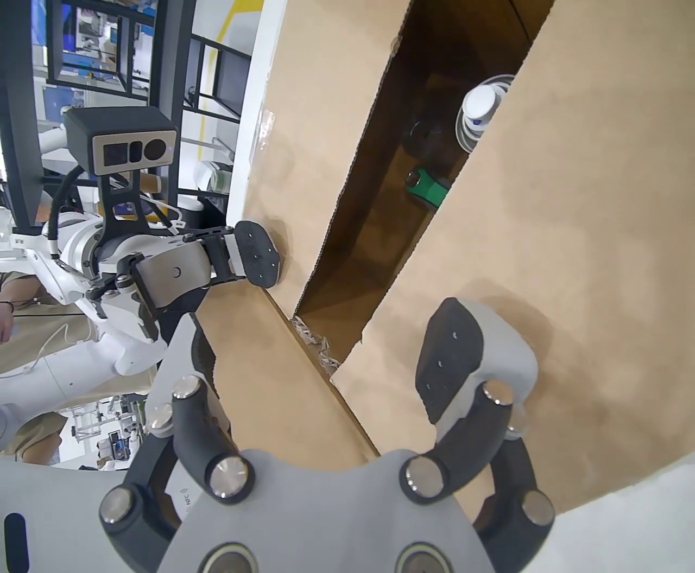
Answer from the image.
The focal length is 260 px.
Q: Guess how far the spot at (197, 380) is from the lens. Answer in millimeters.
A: around 80 millimeters
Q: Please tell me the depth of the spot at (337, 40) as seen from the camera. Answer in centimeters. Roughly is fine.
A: around 14 centimeters
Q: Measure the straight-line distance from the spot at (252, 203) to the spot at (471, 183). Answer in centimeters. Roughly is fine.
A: around 20 centimeters
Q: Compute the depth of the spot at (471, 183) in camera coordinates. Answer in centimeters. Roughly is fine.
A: around 10 centimeters
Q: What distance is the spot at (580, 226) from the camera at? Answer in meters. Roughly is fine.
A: around 0.08 meters
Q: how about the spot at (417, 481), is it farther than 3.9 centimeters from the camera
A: yep
